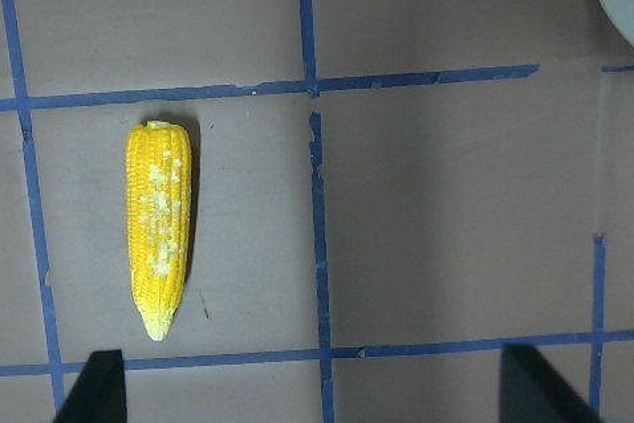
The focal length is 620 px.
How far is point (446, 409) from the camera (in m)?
0.55
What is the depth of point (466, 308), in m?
0.54
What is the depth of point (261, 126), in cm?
51.0
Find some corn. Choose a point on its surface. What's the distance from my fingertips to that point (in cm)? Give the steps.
Where the fingertips would meet: at (307, 362), depth ≈ 16.0 cm
Corn: at (157, 146), depth ≈ 46.9 cm
Forward = object depth - fingertip depth = 46.9 - 16.0 = 30.9 cm
Right of the fingertips ≈ -9.0 cm
Down from the fingertips ≈ -5.4 cm
Total distance = √(forward² + right² + down²) = √(30.9² + (-9.0)² + (-5.4)²) = 32.6 cm
